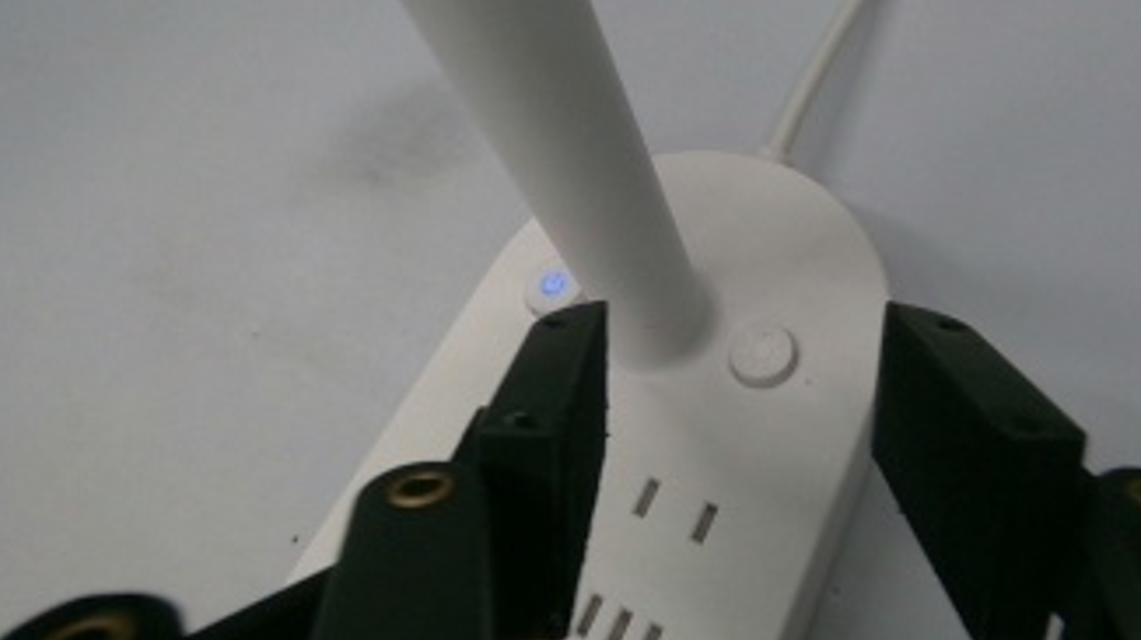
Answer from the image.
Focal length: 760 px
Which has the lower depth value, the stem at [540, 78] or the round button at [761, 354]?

That's the stem.

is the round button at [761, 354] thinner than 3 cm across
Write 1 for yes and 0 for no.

1

